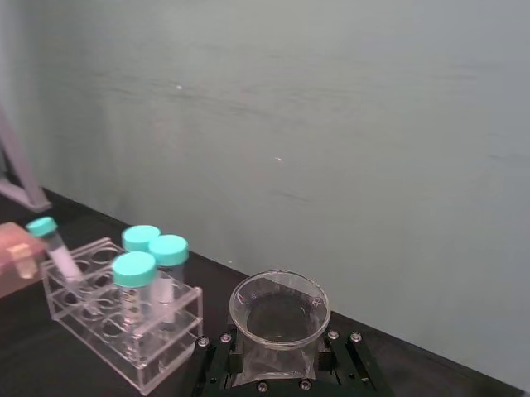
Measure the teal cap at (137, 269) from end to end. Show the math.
True size ≈ 3.3 cm
Opposite edges: (113, 272), (156, 268)
Apparent size = sqrt((156 - 113)^2 + (272 - 268)^2) = 43 px
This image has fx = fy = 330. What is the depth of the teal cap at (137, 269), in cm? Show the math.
Depth = focal length * true size / apparent size = 330 * 3.3 / 43 = 25.3 cm
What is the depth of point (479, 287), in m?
0.657
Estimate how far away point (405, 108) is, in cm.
61.2
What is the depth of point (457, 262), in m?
0.663
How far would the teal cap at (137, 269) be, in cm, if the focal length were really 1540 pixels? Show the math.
Depth = focal length * true size / apparent size = 1540 * 3.3 / 43 = 118.2 cm
